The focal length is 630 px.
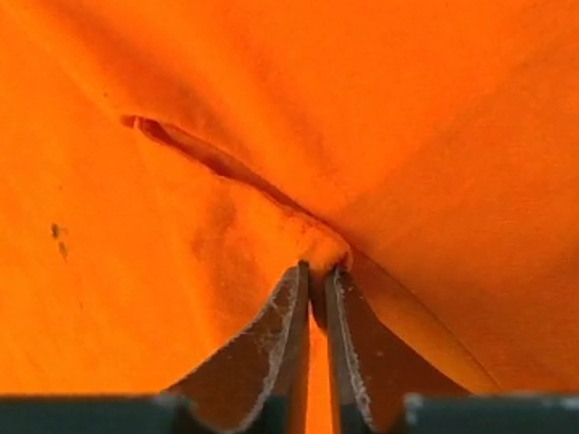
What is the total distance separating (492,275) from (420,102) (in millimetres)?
42

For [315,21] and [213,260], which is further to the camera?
[213,260]

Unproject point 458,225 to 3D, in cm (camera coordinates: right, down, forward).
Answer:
(3.8, 0.2, 13.9)

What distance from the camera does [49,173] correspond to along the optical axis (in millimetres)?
193

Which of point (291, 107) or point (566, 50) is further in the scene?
point (291, 107)

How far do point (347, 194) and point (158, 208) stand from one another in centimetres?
5.5

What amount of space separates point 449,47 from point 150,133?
0.259ft

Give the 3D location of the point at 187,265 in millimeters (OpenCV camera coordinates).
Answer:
(-27, 13, 170)

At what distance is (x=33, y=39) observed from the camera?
0.181m

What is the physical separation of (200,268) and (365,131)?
0.189 ft

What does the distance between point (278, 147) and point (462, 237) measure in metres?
0.048

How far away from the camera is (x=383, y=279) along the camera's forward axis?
150 millimetres

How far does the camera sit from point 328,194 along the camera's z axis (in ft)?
0.491

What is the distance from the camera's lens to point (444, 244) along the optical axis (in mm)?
141

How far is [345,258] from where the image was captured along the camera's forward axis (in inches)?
5.93

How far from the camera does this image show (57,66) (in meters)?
0.180

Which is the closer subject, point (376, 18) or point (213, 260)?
point (376, 18)

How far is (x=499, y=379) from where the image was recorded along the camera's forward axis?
0.146 metres

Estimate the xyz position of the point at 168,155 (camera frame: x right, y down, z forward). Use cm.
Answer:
(-3.1, -1.6, 16.4)

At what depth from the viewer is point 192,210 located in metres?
0.165

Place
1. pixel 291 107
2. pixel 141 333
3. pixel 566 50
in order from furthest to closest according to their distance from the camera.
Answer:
pixel 141 333
pixel 291 107
pixel 566 50

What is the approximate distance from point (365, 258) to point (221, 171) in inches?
1.68

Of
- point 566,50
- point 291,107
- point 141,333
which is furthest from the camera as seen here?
point 141,333
